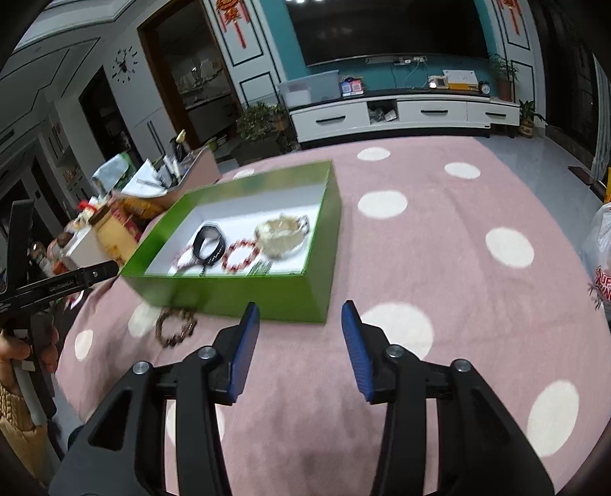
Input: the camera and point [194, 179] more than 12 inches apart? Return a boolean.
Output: True
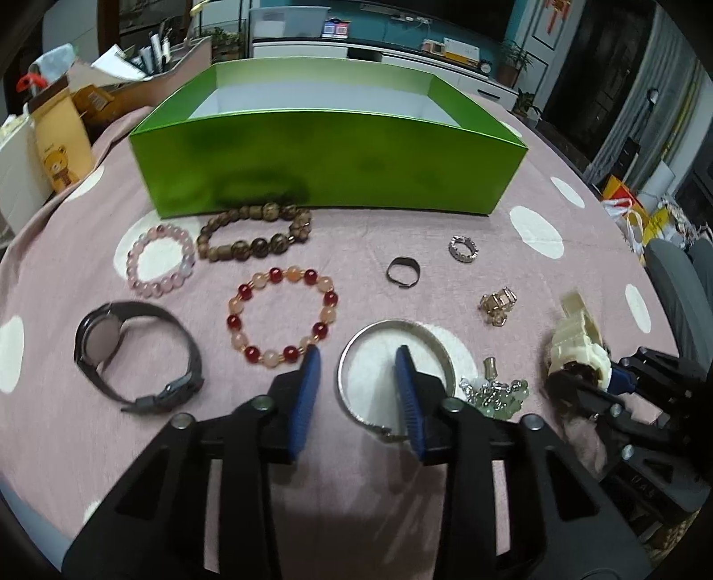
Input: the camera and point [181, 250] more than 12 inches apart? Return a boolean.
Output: False
